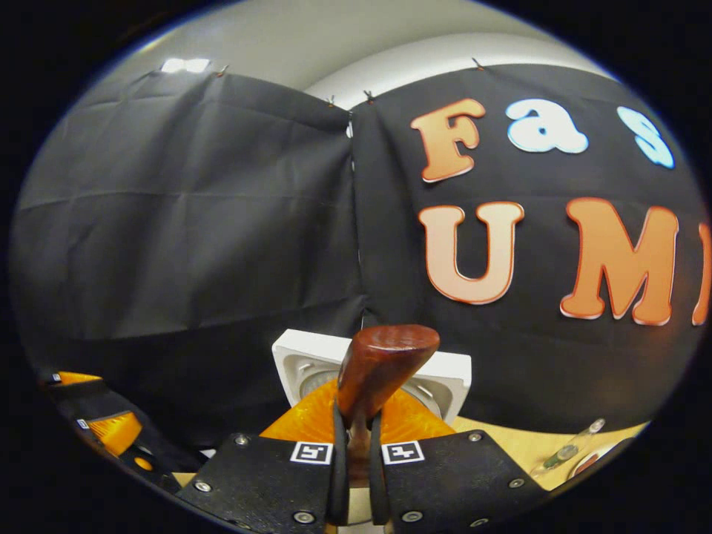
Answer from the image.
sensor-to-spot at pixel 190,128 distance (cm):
52.0
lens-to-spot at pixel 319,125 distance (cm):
86.8
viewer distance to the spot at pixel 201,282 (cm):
60.3
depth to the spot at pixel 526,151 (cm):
42.2
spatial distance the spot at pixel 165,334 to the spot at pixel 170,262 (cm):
26.5
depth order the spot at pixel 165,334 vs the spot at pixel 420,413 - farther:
spot at pixel 165,334
